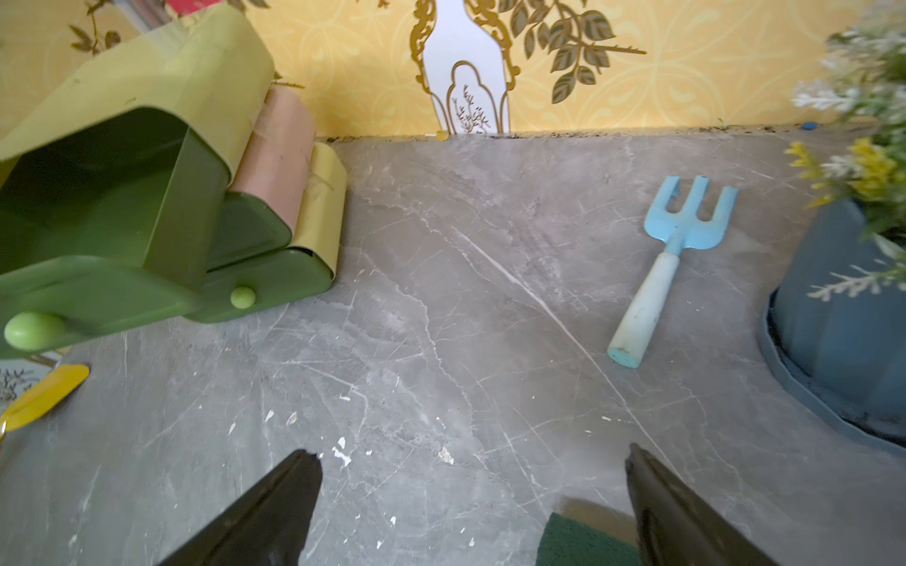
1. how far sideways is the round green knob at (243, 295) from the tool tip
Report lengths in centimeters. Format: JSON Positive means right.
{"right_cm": -25.8}
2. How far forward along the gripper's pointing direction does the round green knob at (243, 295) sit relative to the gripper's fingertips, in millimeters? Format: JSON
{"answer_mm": 261}
